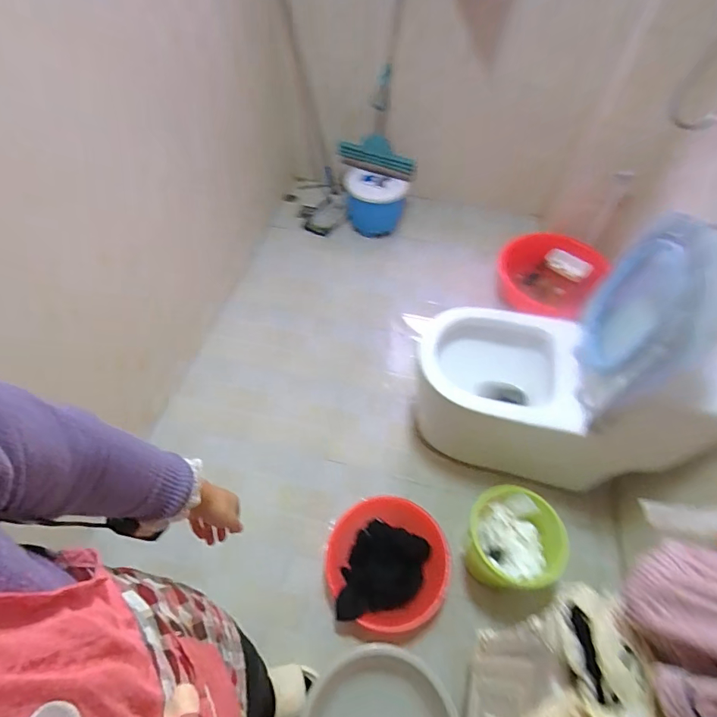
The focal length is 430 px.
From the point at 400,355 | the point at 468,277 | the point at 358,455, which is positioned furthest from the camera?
the point at 468,277

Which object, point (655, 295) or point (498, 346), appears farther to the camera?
point (498, 346)

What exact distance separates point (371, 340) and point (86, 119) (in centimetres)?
118.9

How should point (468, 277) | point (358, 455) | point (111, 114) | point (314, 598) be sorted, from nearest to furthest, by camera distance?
point (111, 114), point (314, 598), point (358, 455), point (468, 277)

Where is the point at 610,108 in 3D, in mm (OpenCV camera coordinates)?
(948, -942, 1620)

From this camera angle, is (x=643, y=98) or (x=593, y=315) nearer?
(x=593, y=315)

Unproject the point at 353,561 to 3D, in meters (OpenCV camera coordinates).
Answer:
(-0.015, 0.600, 1.276)

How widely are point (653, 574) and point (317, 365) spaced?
1378 millimetres

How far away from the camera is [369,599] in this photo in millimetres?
1222

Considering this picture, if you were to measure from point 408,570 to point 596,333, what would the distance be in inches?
32.99

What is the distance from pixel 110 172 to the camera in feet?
4.027

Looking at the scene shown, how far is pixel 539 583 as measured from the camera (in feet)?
3.485

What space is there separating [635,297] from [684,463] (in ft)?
1.389

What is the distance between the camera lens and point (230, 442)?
1.587m

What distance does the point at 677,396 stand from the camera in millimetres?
910

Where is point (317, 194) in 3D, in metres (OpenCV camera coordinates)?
(-0.228, -0.904, 2.373)

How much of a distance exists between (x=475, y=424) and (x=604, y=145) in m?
1.248

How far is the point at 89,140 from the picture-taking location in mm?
1151

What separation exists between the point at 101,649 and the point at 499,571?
1136 millimetres

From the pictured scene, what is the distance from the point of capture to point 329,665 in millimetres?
1154

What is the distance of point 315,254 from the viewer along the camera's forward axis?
212.6cm

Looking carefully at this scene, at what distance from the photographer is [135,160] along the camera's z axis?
121.3 centimetres

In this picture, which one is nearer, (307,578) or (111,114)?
(111,114)
